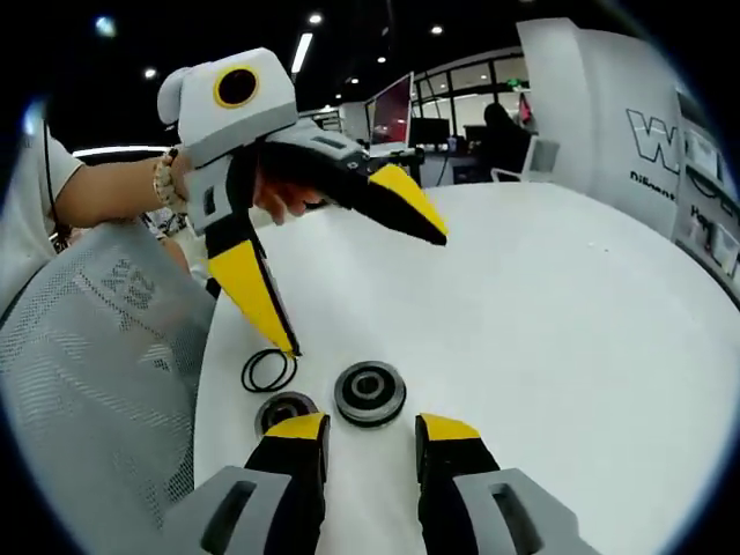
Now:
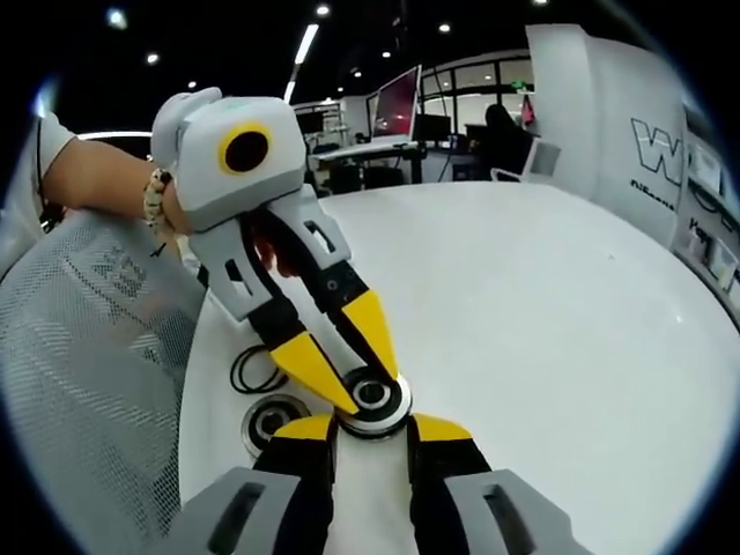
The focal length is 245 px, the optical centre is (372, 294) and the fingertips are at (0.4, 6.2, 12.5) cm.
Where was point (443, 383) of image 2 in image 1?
[440, 378]
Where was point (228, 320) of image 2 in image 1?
[240, 326]
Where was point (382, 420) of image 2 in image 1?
[377, 408]
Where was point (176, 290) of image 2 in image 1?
[186, 301]
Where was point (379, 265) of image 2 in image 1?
[381, 268]
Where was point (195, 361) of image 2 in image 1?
[209, 366]
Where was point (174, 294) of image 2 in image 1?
[184, 304]
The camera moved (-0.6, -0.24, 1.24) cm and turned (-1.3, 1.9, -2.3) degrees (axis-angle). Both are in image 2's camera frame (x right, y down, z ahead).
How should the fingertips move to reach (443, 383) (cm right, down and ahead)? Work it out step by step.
Same point in image 1: (440, 378)
Lens distortion: too large to triangulate
Depth ≈ 14.3 cm
Right of the camera ≈ 4.5 cm
Down from the camera ≈ 5.6 cm
Offset = (right, down, depth) − fingertips = (4.5, 5.6, 14.3) − (0.4, 6.2, 12.5) = (4.1, -0.6, 1.8) cm
Would closing now pinch that exact spot? no
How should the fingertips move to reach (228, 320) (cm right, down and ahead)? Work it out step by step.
Same point in image 1: (240, 326)
Lens distortion: too large to triangulate
Depth ≈ 20.4 cm
Right of the camera ≈ -13.8 cm
Down from the camera ≈ 2.5 cm
Offset = (right, down, depth) − fingertips = (-13.8, 2.5, 20.4) − (0.4, 6.2, 12.5) = (-14.2, -3.7, 7.9) cm
Would closing now pinch that exact spot? no
